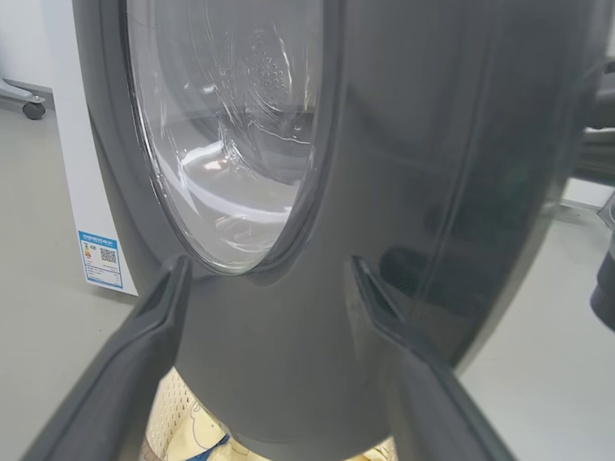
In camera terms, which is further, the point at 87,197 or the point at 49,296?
the point at 49,296

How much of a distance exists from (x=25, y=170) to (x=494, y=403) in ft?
3.57

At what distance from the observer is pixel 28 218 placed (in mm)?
774

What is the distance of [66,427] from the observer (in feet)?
0.19

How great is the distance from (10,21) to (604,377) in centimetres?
163.6

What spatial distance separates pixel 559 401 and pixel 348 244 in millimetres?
748

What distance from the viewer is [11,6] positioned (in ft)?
3.24

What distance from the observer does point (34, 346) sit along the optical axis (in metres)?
0.56

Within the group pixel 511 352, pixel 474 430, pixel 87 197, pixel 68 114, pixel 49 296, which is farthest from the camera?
pixel 511 352

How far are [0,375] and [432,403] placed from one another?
659mm

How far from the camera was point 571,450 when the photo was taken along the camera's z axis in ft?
2.07

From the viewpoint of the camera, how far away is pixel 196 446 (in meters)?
0.46

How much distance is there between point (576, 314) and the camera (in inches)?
35.23

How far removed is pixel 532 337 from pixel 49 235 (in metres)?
0.96

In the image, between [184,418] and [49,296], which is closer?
[184,418]

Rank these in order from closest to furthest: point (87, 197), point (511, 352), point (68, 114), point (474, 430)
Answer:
point (474, 430) < point (68, 114) < point (87, 197) < point (511, 352)

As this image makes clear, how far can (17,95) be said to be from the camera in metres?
1.10

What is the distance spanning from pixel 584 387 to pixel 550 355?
0.229ft

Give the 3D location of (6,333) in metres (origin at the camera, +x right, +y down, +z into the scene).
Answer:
(-0.458, 0.159, 0.569)

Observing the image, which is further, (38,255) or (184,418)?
(38,255)

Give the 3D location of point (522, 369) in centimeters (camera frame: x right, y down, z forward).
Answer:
(36.7, 24.0, 73.7)

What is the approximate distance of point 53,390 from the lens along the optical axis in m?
0.52

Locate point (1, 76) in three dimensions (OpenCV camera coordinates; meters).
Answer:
(-0.944, -0.475, 1.104)
